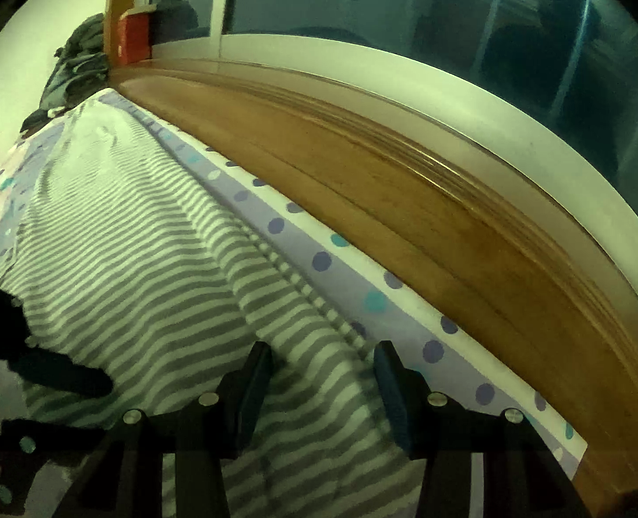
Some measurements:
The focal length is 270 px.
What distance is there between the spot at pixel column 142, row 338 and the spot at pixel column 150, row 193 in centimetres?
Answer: Straight line: 13.8 centimeters.
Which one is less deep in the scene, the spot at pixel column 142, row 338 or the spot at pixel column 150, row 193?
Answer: The spot at pixel column 142, row 338.
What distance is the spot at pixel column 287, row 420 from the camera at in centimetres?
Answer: About 11.6 centimeters.
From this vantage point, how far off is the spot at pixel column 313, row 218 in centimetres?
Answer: Maybe 20.0 centimeters.
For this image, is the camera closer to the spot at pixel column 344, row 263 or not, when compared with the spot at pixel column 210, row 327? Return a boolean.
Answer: false
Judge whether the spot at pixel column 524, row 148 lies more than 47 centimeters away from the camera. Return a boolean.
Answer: false
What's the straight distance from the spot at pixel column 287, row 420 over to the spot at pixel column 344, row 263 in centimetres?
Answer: Just about 10.3 centimeters.
